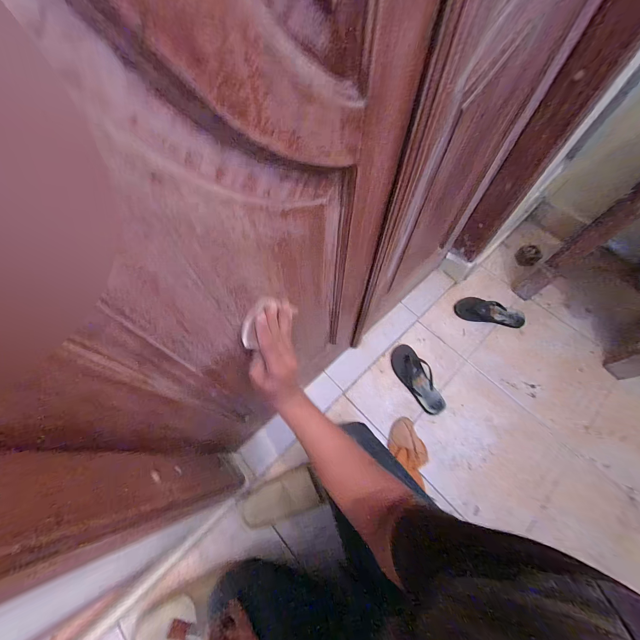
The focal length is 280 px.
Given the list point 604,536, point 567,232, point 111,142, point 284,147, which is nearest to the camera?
point 111,142

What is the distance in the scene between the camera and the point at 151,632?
24.09 inches

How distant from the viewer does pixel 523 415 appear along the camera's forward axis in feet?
3.017

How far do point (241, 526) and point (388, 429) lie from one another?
499 mm

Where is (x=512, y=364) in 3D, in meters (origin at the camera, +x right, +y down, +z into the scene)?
(0.684, 0.158, 0.984)

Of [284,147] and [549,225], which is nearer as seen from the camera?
[284,147]

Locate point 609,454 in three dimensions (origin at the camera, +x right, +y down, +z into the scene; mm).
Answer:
(928, 431, 889)

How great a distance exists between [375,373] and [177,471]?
2.176 ft

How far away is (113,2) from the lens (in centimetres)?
11.4

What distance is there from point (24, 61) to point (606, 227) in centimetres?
117.5

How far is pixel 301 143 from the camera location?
22.9 centimetres

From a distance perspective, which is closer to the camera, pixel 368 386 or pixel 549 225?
pixel 368 386

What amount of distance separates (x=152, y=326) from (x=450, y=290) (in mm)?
1092

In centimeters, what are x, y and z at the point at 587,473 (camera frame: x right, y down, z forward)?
(84.0, 48.0, 87.0)

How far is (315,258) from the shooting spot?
1.304 feet

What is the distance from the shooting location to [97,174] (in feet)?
0.492

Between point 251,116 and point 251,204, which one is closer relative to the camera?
point 251,116

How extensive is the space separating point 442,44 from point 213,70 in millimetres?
225

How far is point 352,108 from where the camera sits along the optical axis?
24.3cm

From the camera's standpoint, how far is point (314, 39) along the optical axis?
0.619 feet

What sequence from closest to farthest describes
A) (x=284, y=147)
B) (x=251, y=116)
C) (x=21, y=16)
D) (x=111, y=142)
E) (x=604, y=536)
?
(x=21, y=16), (x=111, y=142), (x=251, y=116), (x=284, y=147), (x=604, y=536)

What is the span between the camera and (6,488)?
0.764ft

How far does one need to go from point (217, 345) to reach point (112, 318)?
0.141 metres
